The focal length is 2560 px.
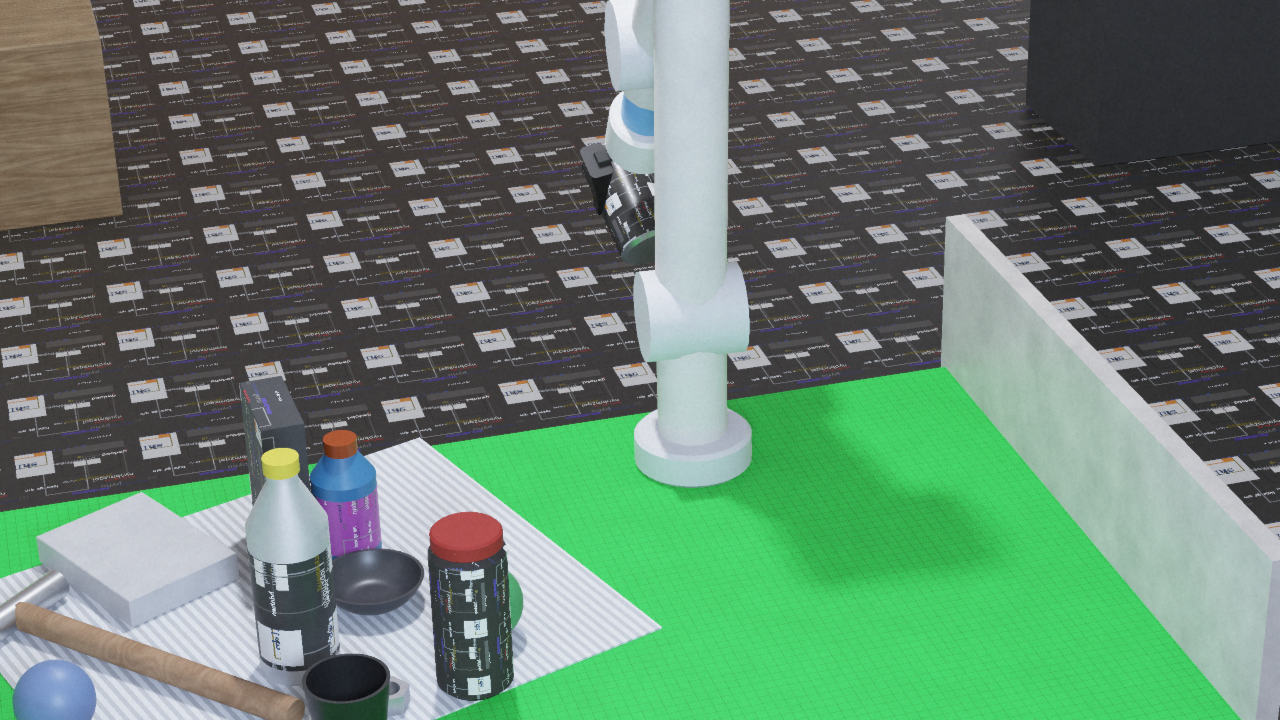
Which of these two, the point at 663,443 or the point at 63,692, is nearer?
the point at 63,692

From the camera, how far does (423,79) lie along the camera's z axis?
5.316 meters

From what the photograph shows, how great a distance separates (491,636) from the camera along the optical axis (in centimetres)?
209.0

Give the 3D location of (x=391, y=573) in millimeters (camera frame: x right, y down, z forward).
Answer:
(-221, 190, 2280)

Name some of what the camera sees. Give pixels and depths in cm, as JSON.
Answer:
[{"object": "box", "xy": [137, 558], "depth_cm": 228.0}]

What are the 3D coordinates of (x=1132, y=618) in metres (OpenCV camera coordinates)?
(0.425, 0.223, 2.210)

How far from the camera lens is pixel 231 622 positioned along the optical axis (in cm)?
223.4

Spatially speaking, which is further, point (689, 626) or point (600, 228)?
point (600, 228)

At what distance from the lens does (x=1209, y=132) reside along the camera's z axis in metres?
4.856

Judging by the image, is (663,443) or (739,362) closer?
(663,443)

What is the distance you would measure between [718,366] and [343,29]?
11.008 ft

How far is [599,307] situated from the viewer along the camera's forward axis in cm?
434.6

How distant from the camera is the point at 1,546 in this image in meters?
2.360

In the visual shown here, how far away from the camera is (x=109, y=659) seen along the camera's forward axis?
2.167 meters

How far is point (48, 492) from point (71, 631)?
1.696 metres

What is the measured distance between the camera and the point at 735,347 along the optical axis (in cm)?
238.5

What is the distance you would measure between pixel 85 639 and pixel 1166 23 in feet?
10.012

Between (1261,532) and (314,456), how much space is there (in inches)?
84.06
